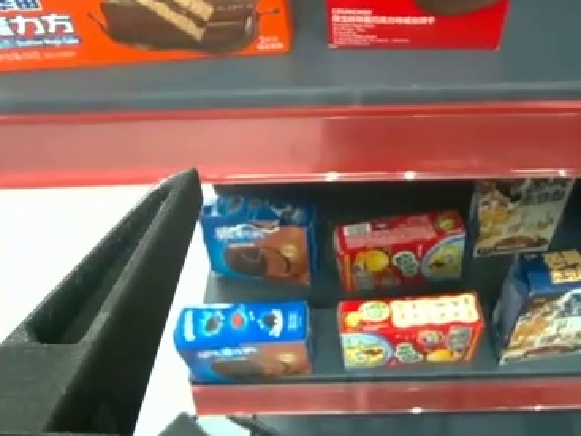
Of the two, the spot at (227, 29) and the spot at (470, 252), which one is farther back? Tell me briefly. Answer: The spot at (470, 252) is the more distant one.
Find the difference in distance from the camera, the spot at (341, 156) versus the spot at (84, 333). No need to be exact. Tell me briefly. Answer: That's about 20 centimeters.
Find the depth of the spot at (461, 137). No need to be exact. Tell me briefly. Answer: Depth: 27 centimeters.
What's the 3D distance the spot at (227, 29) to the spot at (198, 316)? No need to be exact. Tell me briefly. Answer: It's about 40 centimeters.
